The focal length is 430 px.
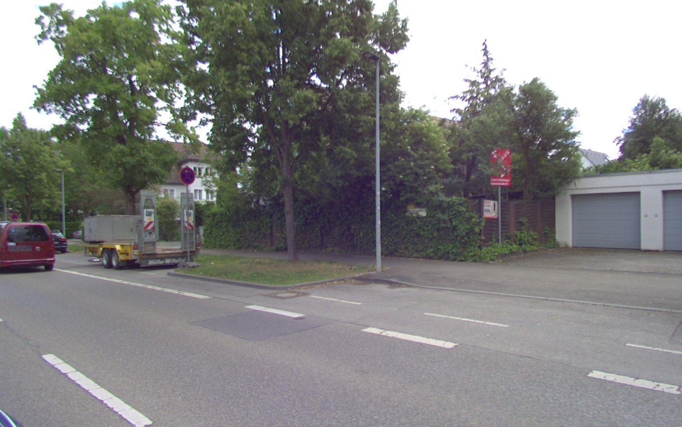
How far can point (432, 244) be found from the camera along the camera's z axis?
48.0ft

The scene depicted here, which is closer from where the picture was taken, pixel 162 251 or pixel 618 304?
pixel 618 304

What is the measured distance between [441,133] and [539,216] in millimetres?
5171

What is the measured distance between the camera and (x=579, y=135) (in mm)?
14063

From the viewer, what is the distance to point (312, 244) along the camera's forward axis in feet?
63.4

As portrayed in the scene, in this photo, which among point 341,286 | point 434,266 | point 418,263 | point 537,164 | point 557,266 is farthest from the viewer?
point 537,164

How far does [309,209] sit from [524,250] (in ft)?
29.8

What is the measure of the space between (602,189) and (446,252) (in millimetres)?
6475

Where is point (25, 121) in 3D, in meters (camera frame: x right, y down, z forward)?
(-30.31, -8.56, 43.33)

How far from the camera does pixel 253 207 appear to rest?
22409mm

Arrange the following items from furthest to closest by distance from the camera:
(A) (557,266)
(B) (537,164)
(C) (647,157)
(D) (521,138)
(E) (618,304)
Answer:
(C) (647,157) → (D) (521,138) → (B) (537,164) → (A) (557,266) → (E) (618,304)

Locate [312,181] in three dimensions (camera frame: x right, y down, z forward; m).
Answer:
(-1.08, -1.16, 16.49)

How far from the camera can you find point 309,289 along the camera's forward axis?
395 inches

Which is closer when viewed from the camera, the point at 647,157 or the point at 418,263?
the point at 418,263

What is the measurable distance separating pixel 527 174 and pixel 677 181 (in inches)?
181

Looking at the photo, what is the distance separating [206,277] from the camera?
12.5 m

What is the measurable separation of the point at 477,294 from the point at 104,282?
1023 centimetres

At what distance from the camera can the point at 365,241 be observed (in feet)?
55.1

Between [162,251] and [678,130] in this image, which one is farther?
[678,130]

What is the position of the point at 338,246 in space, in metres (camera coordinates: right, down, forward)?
(-0.09, 1.37, 18.07)

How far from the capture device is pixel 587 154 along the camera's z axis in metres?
16.3

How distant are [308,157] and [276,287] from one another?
23.8ft

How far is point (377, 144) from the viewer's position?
40.2 feet
